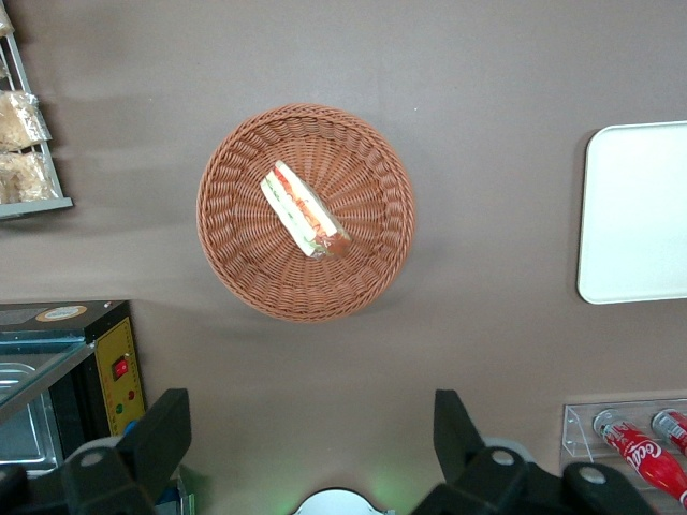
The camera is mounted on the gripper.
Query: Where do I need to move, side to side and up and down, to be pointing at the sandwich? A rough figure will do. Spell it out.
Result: Two inches left and two inches up.
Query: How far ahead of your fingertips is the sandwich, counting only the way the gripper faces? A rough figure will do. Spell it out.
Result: Fourteen inches.
